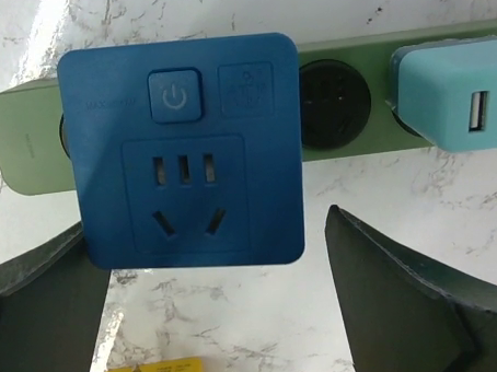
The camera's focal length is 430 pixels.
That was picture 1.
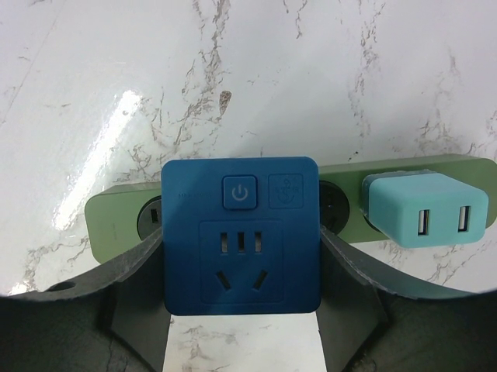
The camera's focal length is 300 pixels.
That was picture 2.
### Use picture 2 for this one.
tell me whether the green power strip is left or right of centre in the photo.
left

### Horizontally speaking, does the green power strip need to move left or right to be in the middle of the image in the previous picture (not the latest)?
right

